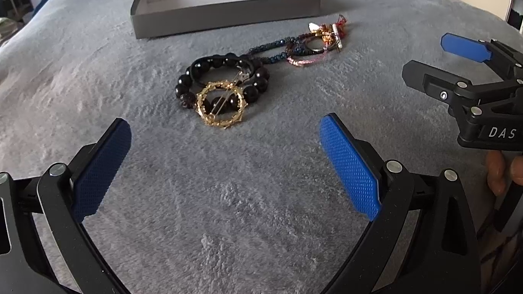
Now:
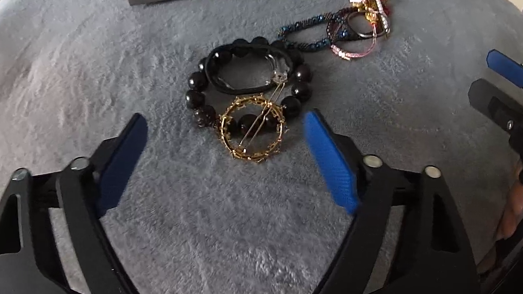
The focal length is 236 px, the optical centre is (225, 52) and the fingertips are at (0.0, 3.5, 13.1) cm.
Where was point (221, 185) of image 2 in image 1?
[197, 142]
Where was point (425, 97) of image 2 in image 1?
[373, 87]
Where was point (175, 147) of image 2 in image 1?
[165, 120]
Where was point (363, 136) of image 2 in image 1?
[310, 111]
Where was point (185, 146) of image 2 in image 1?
[172, 119]
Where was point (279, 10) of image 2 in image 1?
[250, 39]
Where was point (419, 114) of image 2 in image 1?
[365, 98]
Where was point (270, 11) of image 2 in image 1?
[242, 40]
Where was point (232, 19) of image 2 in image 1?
[213, 46]
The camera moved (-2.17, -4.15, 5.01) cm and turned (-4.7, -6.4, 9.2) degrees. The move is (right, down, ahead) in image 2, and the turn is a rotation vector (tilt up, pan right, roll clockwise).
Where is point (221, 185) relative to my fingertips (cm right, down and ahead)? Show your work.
Match in image 1: (197, 142)
Lens distortion: too large to triangulate
Depth ≈ 13.0 cm
Right of the camera ≈ -0.3 cm
Down from the camera ≈ 8.3 cm
Offset = (right, down, depth) − fingertips = (-0.3, 8.3, 13.0) − (0.0, 3.5, 13.1) = (-0.3, 4.8, -0.1) cm
Between the fingers? no
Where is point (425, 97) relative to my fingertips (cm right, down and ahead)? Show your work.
Match in image 1: (373, 87)
Lens distortion: too large to triangulate
Depth ≈ 14.7 cm
Right of the camera ≈ 17.4 cm
Down from the camera ≈ 3.9 cm
Offset = (right, down, depth) − fingertips = (17.4, 3.9, 14.7) − (0.0, 3.5, 13.1) = (17.4, 0.4, 1.6) cm
Between the fingers? no
